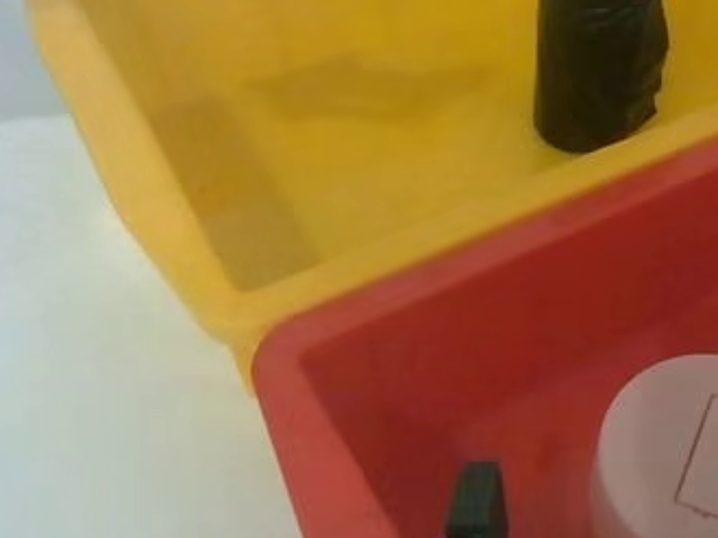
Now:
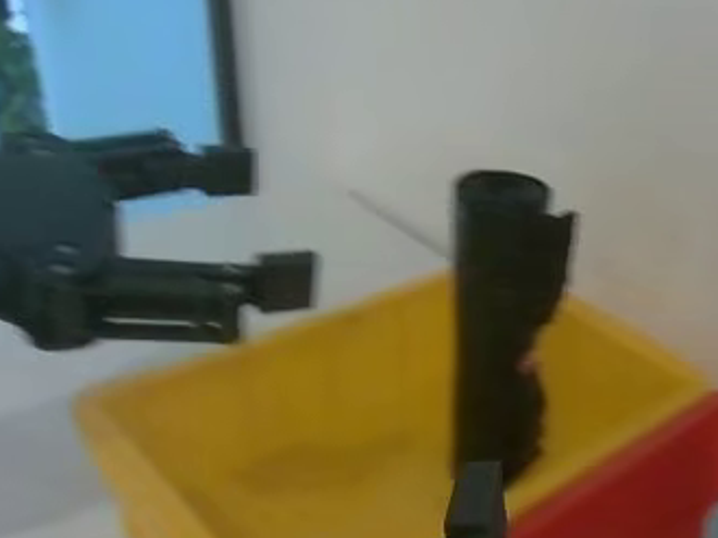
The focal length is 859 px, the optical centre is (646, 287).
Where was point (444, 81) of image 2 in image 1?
out of view
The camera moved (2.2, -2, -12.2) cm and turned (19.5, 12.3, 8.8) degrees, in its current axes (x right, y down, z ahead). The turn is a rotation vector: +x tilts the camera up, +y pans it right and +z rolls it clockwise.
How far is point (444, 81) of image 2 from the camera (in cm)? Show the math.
Match in image 1: out of view, so can't triangulate
Depth by eye ≈ 59.2 cm
